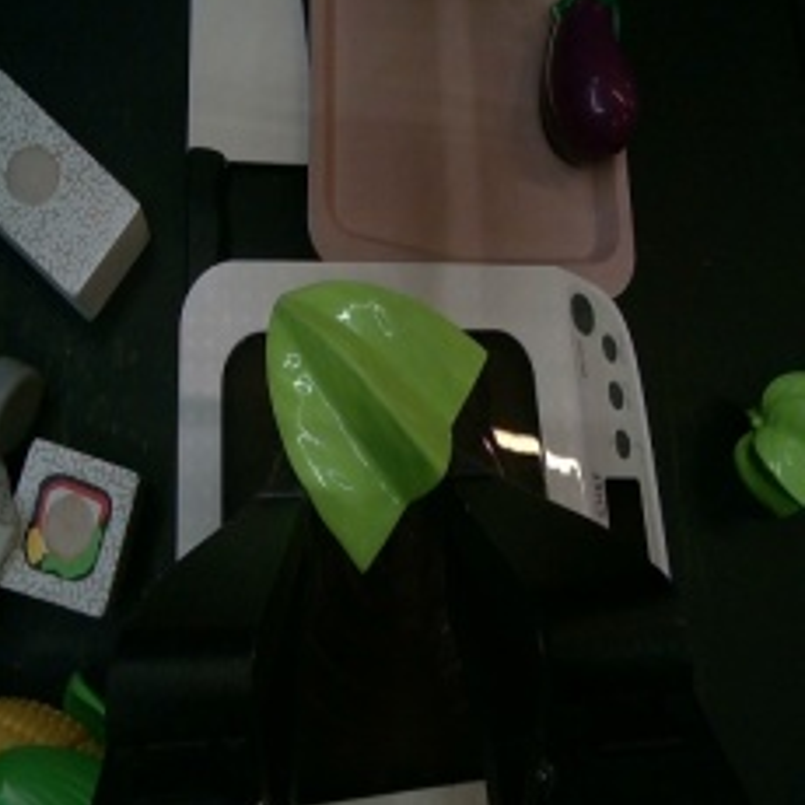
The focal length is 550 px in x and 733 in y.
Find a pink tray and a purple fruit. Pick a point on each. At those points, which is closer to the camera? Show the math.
Pink tray: at (428, 47), depth ≈ 24.7 cm
Purple fruit: at (589, 96), depth ≈ 22.2 cm
Comparison: 22.2 < 24.7
Closer: purple fruit
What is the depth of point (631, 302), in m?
0.244
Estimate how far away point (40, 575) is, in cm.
16.5
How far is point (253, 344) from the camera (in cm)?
18.2
